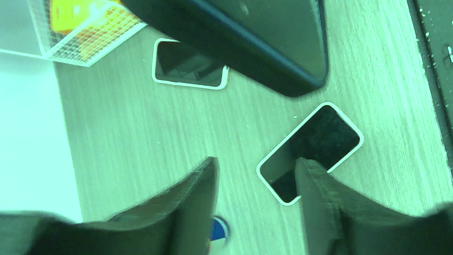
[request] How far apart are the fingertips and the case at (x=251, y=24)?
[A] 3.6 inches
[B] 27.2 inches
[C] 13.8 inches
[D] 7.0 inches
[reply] [A] 3.6 inches
